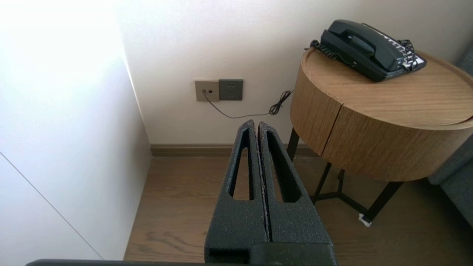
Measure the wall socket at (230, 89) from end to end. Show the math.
Physical size ≈ 9.0 cm
Opposite edges: (218, 89), (242, 89)
Size in the image = 242 - 218 = 24 px
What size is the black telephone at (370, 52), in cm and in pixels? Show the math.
Physical size ≈ 24.2 cm
Opposite edges: (322, 34), (418, 70)
Size in the image = √((418 - 322)² + (70 - 34)²) = 103 px
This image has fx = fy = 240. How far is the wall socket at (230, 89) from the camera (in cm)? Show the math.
Depth = focal length × physical size / size in the image = 240 × 9.0 / 24 = 90.0 cm
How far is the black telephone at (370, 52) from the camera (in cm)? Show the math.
Depth = focal length × physical size / size in the image = 240 × 24.2 / 103 = 56.4 cm
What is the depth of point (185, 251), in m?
0.852
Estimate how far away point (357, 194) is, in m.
1.022
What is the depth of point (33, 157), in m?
0.442
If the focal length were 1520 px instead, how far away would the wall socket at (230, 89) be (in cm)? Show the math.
Depth = focal length × physical size / size in the image = 1520 × 9.0 / 24 = 570.0 cm
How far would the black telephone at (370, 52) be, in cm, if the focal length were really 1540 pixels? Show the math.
Depth = focal length × physical size / size in the image = 1540 × 24.2 / 103 = 361.8 cm
